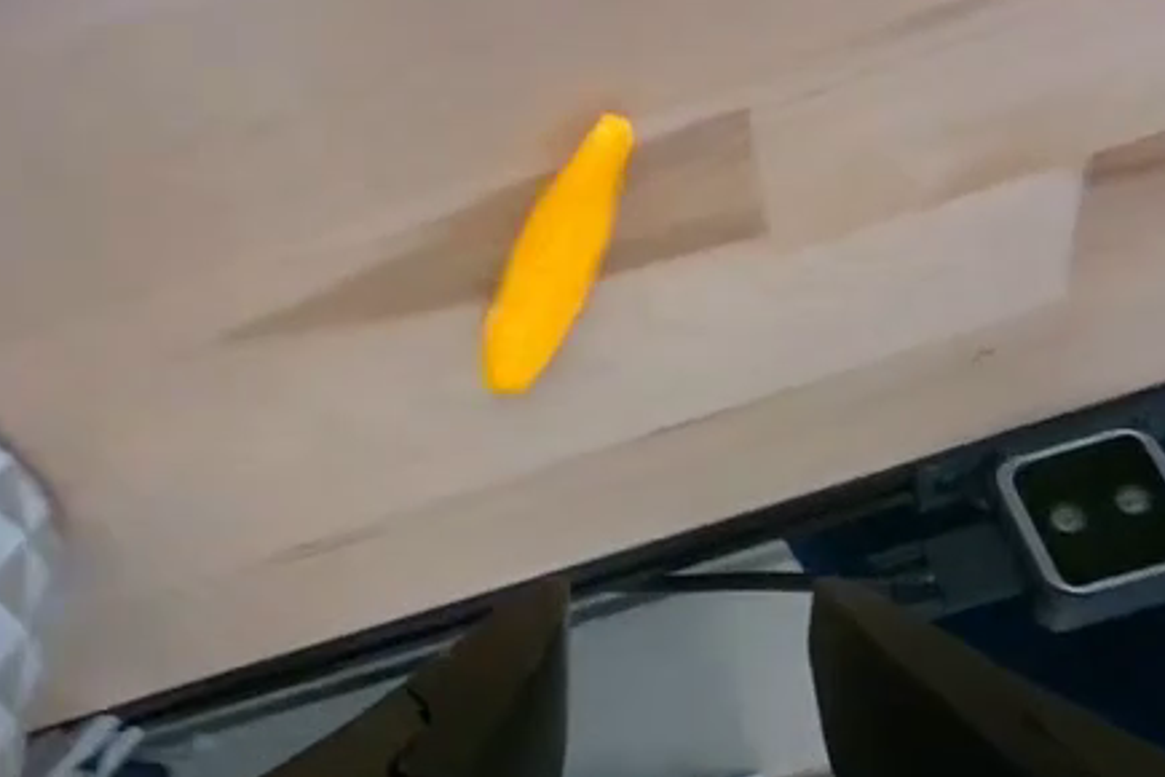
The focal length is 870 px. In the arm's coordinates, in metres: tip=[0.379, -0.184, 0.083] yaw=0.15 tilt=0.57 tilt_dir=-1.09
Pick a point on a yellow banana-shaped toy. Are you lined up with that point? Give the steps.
Yellow banana-shaped toy: at (563, 234)
Spot straight below the gripper: (585, 214)
Offset right in the picture: about -0.005 m
Offset up in the picture: about -0.004 m
Picture right, in the arm's axes = (cos(yaw), sin(yaw)) = (cos(0.15), sin(0.15)) = (0.989, 0.149)
Picture up, in the arm's axes = (-sin(yaw), cos(yaw)) = (-0.149, 0.989)
Move = offset right * picture right + offset up * picture up = -0.005 * (0.989, 0.149) + (-0.004) * (-0.149, 0.989) = (-0.004, -0.005) m
Target = tip + move = (0.379, -0.184) + (-0.004, -0.005) = (0.375, -0.189) m
Length of the move = sqrt((-0.004)^2 + (-0.005)^2) = 0.006 m
Lined up (within 0.02 m)? 0.006 < 0.02, so yes
